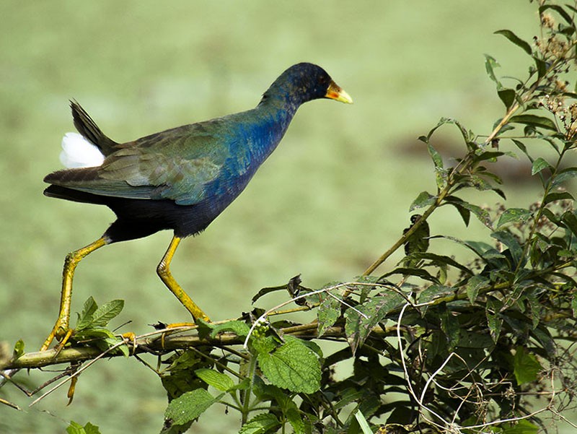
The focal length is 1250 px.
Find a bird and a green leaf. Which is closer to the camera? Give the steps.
Bird: at (175, 173), depth ≈ 117.8 cm
Green leaf: at (370, 318), depth ≈ 98.5 cm
Compare the depths: 98.5 < 117.8
Closer: green leaf
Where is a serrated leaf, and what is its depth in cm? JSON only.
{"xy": [292, 367], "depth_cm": 97.3}
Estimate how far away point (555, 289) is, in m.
1.047
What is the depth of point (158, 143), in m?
1.188
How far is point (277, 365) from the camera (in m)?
0.974
